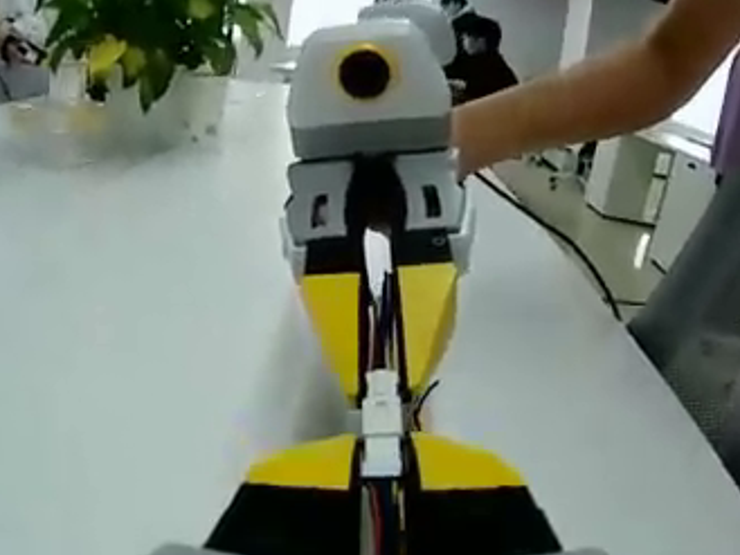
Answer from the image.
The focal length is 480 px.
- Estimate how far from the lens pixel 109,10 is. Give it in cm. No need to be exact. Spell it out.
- Forty-nine centimetres
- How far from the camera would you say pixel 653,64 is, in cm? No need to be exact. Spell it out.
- Thirty-two centimetres
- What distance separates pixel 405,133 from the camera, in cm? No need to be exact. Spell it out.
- Twenty-two centimetres
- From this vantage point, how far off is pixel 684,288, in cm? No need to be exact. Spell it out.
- Thirty-one centimetres
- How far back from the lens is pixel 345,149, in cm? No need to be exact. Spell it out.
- Twenty-two centimetres
